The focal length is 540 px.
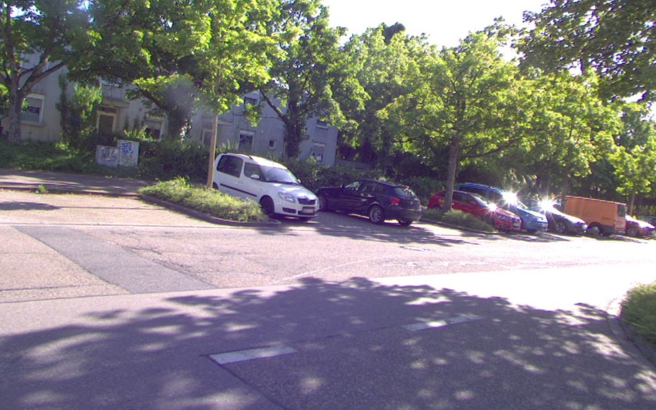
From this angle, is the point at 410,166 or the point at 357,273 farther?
the point at 410,166

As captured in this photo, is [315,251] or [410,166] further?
[410,166]

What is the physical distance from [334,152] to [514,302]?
35381 mm

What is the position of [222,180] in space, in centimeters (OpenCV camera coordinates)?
(-325, -72, 1649)

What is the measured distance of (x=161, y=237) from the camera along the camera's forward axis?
992 cm

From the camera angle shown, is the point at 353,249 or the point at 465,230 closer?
the point at 353,249

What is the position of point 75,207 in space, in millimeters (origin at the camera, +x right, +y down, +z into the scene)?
(-5716, 47, 12127)

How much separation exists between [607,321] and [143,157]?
1863 cm

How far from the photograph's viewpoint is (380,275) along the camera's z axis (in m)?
8.64

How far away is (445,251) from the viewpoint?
13317mm

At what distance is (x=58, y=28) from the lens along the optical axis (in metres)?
19.7

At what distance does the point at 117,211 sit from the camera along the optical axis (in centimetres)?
1253

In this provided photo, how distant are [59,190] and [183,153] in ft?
26.7

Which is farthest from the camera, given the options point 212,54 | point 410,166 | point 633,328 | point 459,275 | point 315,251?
point 410,166

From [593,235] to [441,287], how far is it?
24.5m

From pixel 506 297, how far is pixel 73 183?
43.7ft

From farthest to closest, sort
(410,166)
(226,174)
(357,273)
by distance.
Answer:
(410,166) > (226,174) > (357,273)

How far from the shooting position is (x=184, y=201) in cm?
1437

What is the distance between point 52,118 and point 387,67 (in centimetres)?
1865

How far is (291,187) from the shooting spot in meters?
15.2

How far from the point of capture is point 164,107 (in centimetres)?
2728

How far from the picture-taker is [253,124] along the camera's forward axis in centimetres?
3244

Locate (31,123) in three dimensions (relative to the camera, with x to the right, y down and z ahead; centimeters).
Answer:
(-1542, -410, 2756)
